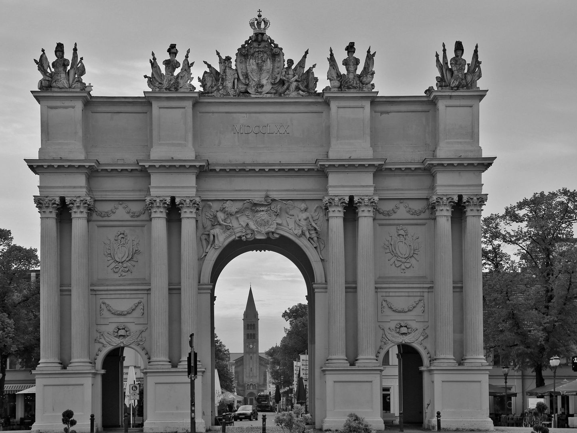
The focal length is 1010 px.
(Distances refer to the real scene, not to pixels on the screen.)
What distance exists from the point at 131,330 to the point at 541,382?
2452 cm

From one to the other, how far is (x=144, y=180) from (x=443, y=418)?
15568 mm

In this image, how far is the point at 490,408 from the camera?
223ft

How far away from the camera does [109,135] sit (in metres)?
42.3

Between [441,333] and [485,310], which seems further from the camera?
[485,310]

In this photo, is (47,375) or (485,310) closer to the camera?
(47,375)

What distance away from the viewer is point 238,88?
4254cm

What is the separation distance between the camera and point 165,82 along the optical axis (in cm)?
4183

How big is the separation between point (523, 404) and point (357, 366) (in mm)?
31356

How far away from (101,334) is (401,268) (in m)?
12.7

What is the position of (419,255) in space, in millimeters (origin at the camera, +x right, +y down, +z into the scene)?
(5489, 1622, 42544)

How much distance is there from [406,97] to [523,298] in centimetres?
1611

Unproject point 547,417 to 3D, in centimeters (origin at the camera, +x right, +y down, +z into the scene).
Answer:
(1165, 904, 4549)

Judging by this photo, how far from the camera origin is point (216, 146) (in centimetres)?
4242

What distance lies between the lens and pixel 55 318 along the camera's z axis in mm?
40876

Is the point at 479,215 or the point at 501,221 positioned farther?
the point at 501,221

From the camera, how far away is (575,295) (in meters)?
53.1

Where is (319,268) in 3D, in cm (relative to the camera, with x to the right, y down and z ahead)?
(131, 218, 4221)

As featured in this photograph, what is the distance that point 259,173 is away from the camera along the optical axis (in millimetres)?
42036

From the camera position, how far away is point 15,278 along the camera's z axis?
5787 centimetres

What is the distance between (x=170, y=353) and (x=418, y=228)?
11.5 meters
